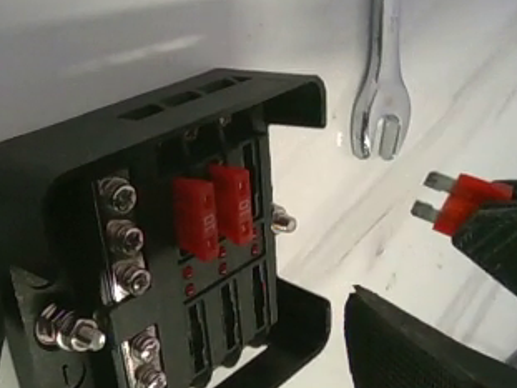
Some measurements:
how long is the thing, the small red fuse at <193, 195>
1.8 cm
Which is the far one, the small red fuse at <193, 195> or the chrome wrench at <381, 107>?
the chrome wrench
So how far is the chrome wrench at <381, 107> from the small red fuse at <193, 195>?
12.8 cm
